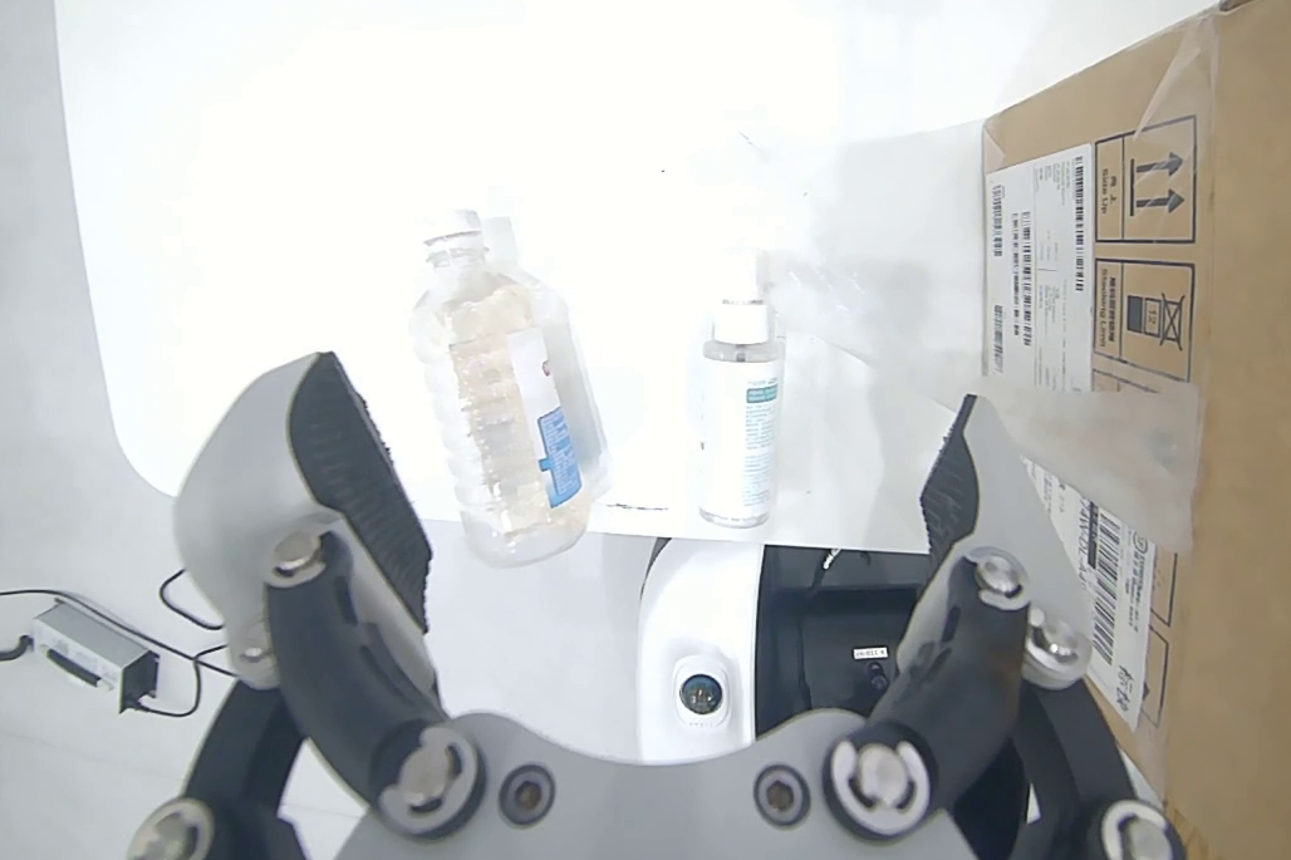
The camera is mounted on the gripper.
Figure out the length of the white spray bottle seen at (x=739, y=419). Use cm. 13.0
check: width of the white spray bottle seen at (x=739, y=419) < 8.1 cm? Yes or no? Yes.
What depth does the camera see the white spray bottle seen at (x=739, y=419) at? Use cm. 29.8
